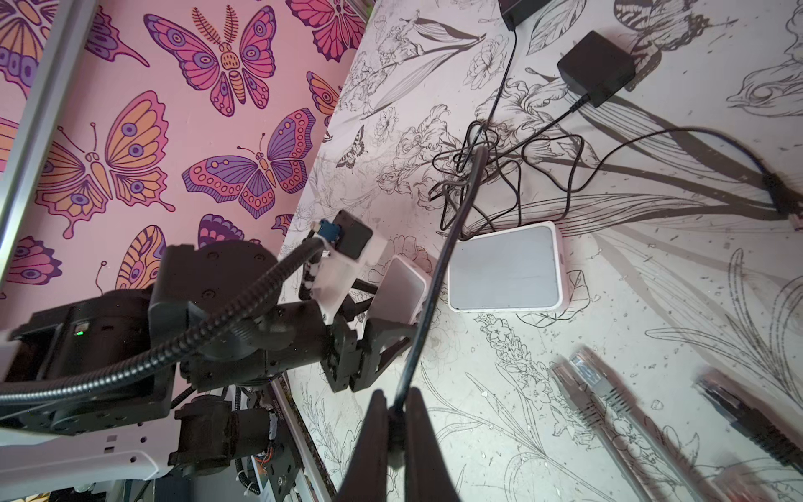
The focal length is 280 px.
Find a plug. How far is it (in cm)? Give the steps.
Location: (598, 68)
Edge pixels: (575, 45), (617, 91)
Size in the image = sqrt((617 - 575)^2 + (91 - 45)^2) = 62 px
Actual size ≈ 5.4 cm
Distance from the camera = focal length * actual size / size in the image = 280 * 5.4 / 62 = 24.4 cm
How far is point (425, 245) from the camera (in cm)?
35.2
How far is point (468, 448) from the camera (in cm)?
26.0
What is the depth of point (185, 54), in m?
0.500
